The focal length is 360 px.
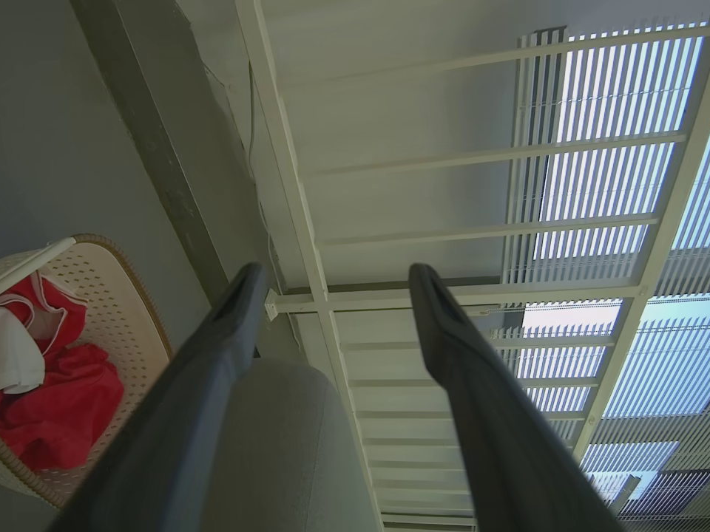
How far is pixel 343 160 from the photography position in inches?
40.08

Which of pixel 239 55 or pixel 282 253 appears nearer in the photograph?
pixel 239 55

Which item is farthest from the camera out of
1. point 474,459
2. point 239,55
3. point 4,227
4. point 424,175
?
point 424,175

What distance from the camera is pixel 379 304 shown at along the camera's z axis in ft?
3.313

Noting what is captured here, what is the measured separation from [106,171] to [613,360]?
1.309 m

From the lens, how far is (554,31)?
79.7 cm

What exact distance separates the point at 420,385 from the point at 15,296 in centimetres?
109.3

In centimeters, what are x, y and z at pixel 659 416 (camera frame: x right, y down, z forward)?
(119.2, 59.1, 147.2)

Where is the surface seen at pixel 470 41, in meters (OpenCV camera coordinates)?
(0.262, -0.512, 0.814)

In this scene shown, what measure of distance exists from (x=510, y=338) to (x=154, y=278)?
96.6cm

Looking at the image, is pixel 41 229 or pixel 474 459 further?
pixel 41 229

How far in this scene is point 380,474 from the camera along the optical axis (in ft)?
5.055

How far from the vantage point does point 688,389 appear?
138.0 centimetres

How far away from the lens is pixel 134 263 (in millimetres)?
605

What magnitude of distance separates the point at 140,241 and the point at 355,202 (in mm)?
627

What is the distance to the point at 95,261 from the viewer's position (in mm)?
408

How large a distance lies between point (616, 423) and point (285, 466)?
1530mm

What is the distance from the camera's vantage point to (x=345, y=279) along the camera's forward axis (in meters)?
1.222

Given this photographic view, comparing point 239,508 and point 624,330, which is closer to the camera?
point 239,508

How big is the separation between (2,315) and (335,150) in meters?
0.825

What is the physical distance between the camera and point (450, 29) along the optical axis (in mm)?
796

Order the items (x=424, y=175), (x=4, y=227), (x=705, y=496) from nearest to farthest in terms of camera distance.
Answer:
(x=4, y=227) → (x=424, y=175) → (x=705, y=496)

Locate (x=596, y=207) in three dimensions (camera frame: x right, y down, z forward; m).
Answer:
(0.568, -0.138, 0.883)
